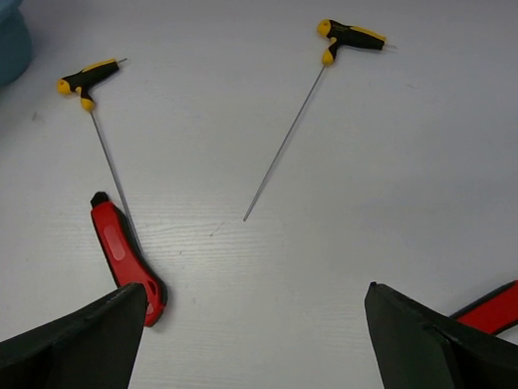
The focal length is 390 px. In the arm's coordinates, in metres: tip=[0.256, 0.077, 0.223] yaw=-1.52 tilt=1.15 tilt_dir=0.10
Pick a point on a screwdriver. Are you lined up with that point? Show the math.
Screwdriver: pixel (353, 36)
Going straight down, the gripper lands at: (286, 329)
Gap right in the picture ≈ 0.082 m
Gap up in the picture ≈ 0.310 m
Picture right, in the arm's axes = (cos(yaw), sin(yaw)) = (cos(-1.52), sin(-1.52)) = (0.051, -0.999)
Picture up, in the arm's axes = (-sin(yaw), cos(yaw)) = (0.999, 0.051)
Move = gap right · picture right + gap up · picture up = 0.082 · (0.051, -0.999) + 0.310 · (0.999, 0.051) = (0.314, -0.066) m
Goal = tip + move = (0.256, 0.077) + (0.314, -0.066) = (0.570, 0.011) m
Distance to move = √(0.314² + (-0.066)²) = 0.321 m
Lined up (within 0.02 m)? 0.321 ≥ 0.02, so no
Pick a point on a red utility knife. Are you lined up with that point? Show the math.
Red utility knife: pixel (129, 267)
Going straight down, the gripper lands at: (286, 329)
Gap right in the picture ≈ -0.147 m
Gap up in the picture ≈ 0.058 m
Picture right, in the arm's axes = (cos(yaw), sin(yaw)) = (cos(-1.52), sin(-1.52)) = (0.051, -0.999)
Picture up, in the arm's axes = (-sin(yaw), cos(yaw)) = (0.999, 0.051)
Move = gap right · picture right + gap up · picture up = -0.147 · (0.051, -0.999) + 0.058 · (0.999, 0.051) = (0.050, 0.150) m
Goal = tip + move = (0.256, 0.077) + (0.050, 0.150) = (0.306, 0.227) m
Distance to move = √(0.050² + 0.150²) = 0.158 m
Lined up (within 0.02 m)? 0.158 ≥ 0.02, so no
